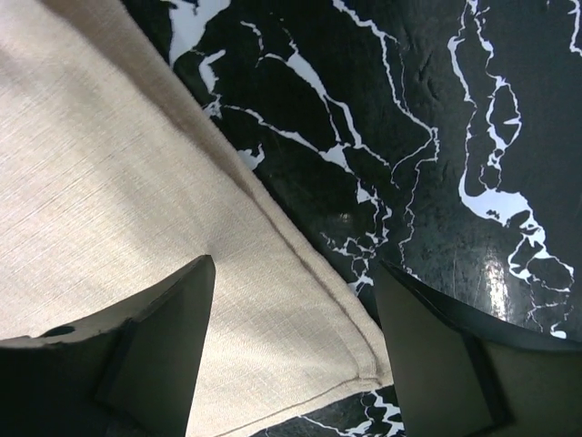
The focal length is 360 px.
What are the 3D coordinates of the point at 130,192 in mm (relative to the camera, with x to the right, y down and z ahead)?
(-65, -12, 139)

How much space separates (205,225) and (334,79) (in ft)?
0.250

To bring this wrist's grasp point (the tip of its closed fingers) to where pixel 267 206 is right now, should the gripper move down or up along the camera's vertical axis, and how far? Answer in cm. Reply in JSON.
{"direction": "up", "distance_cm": 2.6}

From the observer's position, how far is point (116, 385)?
72 mm

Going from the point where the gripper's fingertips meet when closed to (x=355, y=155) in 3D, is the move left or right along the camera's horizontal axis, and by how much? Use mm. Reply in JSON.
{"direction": "right", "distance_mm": 24}

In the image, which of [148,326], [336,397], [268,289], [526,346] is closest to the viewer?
[526,346]

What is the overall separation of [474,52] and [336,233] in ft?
0.266

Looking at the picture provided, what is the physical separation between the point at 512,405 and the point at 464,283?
4.60 inches

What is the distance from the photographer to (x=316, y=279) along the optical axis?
165mm

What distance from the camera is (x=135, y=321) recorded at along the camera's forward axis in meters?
0.082

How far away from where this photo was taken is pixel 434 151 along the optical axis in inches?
5.20

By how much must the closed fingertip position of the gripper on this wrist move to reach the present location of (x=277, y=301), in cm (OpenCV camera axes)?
(-0.6, 1.9, 2.2)

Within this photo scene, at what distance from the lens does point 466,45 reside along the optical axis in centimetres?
11.3

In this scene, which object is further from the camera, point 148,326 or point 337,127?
point 337,127

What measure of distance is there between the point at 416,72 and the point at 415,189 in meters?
0.044

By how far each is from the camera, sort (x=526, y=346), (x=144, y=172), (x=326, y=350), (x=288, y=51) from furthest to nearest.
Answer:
(x=326, y=350), (x=144, y=172), (x=288, y=51), (x=526, y=346)

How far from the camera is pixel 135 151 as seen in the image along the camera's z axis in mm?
131

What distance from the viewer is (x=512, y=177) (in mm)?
138

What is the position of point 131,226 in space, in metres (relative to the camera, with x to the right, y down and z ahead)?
(-0.068, 0.002, 0.148)

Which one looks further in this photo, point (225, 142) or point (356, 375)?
point (356, 375)

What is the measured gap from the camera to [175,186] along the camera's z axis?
0.453 ft

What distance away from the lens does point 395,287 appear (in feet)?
0.399

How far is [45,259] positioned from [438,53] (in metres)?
0.178

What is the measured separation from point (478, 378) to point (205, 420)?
0.685ft

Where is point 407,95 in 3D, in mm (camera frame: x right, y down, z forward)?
(39, -43, 121)

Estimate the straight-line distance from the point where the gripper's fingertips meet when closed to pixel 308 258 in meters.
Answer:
0.012

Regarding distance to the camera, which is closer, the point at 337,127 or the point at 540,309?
the point at 337,127
